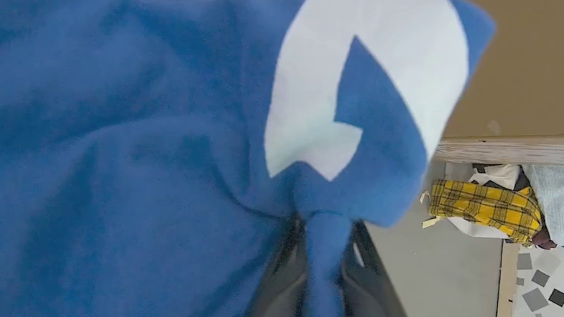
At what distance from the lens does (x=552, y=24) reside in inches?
15.60

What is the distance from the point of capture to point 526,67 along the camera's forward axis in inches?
16.23

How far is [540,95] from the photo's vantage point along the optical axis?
39.8 cm

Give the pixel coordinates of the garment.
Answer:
(46, 190)

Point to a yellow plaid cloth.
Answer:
(485, 204)

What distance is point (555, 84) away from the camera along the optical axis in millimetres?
388
